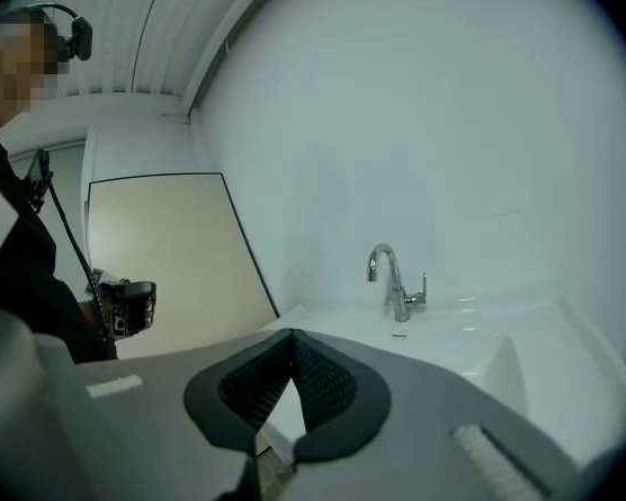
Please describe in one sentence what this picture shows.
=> The picture shows a wide-angle view past a gripper with dark, textured fingers toward a white sink with a chrome faucet against a plain wall, while a person in dark clothing stands at the left.
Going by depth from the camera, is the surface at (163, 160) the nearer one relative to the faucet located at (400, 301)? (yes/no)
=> No.
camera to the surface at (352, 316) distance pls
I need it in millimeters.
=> 639 mm.
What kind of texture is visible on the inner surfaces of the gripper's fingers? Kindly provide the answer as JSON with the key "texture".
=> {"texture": "a fine, repeating grid-like pattern"}
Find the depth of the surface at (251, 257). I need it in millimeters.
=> 1064 mm.
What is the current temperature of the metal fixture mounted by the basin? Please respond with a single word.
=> Unknown
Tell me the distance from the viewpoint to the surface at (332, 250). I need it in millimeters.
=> 695 mm.
